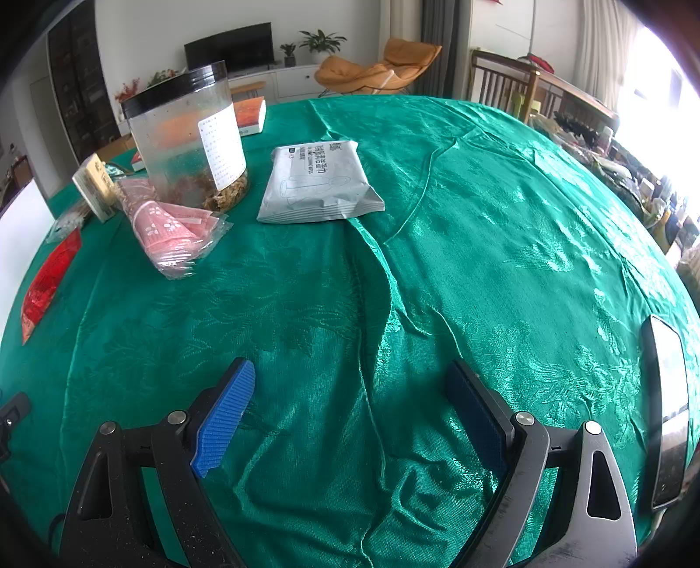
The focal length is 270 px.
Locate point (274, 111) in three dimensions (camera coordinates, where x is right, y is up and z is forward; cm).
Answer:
(-12.4, 29.7, 36.7)

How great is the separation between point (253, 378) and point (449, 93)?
2.591 m

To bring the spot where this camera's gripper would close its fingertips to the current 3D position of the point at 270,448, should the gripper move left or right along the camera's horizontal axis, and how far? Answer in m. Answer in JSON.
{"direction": "left", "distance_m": 0.033}

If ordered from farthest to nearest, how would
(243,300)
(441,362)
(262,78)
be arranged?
(262,78) > (243,300) > (441,362)

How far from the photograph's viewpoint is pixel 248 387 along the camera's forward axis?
10.2 centimetres

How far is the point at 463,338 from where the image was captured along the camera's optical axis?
4.84 inches

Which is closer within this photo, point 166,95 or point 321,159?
point 166,95

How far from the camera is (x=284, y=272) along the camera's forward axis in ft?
0.495

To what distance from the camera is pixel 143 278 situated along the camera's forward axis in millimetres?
151

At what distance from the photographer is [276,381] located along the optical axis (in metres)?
0.112

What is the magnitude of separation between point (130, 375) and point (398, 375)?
143mm

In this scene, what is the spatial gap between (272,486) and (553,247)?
0.768ft

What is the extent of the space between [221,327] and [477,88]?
2.424 m

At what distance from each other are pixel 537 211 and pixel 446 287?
0.475 ft

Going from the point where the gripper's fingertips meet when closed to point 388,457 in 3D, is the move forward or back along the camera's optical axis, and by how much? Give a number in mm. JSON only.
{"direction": "back", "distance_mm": 38}

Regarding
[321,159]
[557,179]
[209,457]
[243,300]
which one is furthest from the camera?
[557,179]

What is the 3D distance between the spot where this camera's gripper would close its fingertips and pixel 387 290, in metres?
0.041

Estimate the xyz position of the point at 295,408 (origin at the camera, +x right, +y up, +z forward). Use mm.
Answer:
(-22, -50, 105)

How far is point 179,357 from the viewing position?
0.118m

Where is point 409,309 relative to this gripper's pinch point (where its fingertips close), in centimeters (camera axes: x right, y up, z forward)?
(3.0, 2.6, 0.5)

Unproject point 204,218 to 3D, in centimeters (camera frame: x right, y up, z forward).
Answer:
(-9.6, 4.8, 15.8)

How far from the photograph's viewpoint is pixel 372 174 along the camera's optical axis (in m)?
0.216

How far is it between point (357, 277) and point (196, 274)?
0.101 metres

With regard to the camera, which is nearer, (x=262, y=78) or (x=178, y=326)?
(x=178, y=326)

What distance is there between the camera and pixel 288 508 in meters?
0.078

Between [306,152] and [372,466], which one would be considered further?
[306,152]

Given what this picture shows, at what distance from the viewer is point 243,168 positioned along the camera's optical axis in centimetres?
19.4
